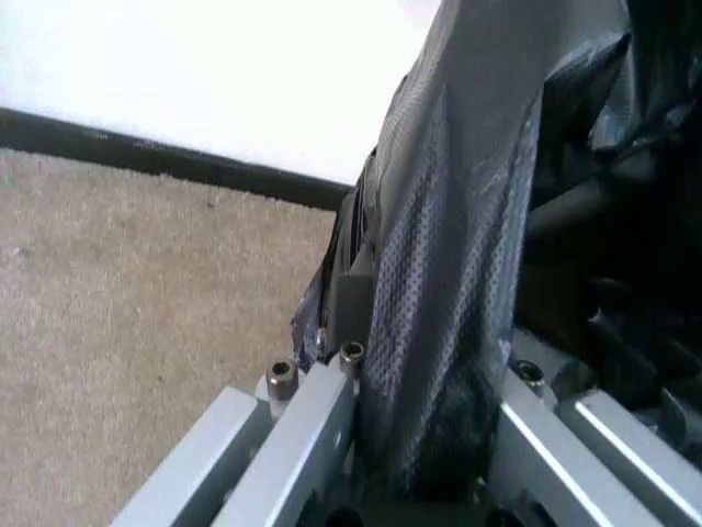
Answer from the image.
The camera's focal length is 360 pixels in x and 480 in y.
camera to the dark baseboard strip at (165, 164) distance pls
Roughly 54.2 centimeters

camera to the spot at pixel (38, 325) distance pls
Roughly 42.8 centimeters

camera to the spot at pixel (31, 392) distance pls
Roughly 40.1 centimeters

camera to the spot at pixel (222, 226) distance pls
Roughly 55.9 centimeters

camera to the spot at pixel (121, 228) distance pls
Roughly 50.5 centimeters

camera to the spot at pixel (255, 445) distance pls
Roughly 7.7 centimeters

